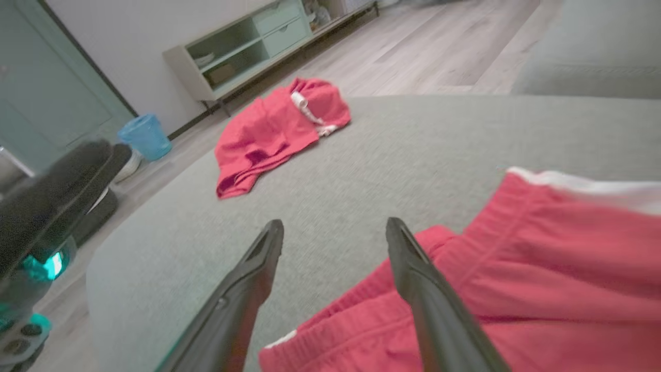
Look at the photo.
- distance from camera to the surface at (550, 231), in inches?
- Its depth is about 4.3 in.
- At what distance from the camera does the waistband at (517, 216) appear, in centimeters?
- Roughly 11.6 cm from the viewpoint.
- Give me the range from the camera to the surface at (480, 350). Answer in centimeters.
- The depth is 5.4 cm.
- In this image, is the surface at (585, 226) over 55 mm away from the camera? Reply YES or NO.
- YES
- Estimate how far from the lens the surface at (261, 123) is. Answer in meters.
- The depth is 0.337 m.
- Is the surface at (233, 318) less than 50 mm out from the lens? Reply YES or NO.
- NO
